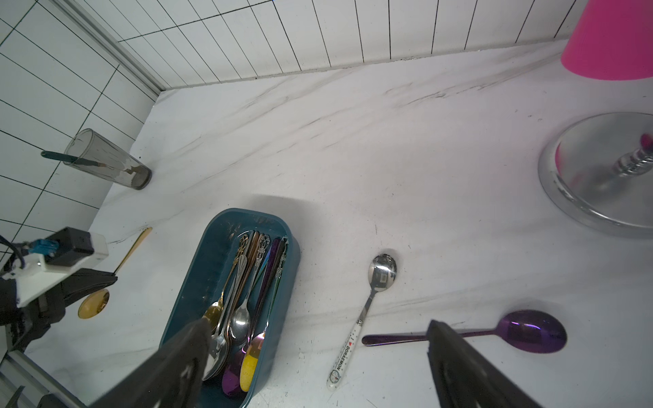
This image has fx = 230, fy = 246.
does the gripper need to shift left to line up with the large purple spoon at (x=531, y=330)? No.
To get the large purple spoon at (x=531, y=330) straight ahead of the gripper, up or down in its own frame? For pointing at the large purple spoon at (x=531, y=330), the required vertical shift in the gripper frame is down.
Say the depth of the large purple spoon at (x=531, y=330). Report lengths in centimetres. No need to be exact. The camera depth at the large purple spoon at (x=531, y=330) is 24 centimeters.
